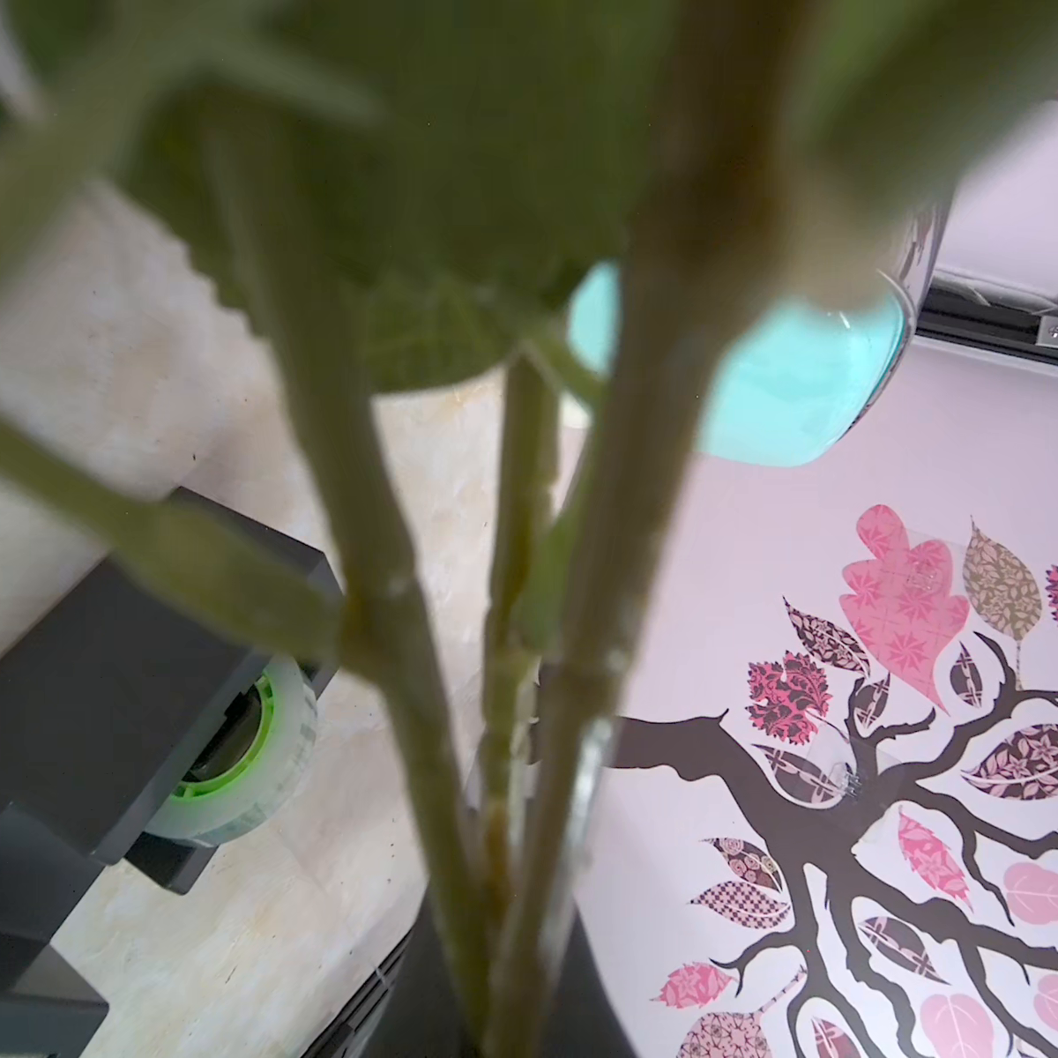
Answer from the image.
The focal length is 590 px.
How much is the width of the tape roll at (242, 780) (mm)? 22
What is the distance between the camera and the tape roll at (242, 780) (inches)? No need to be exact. 6
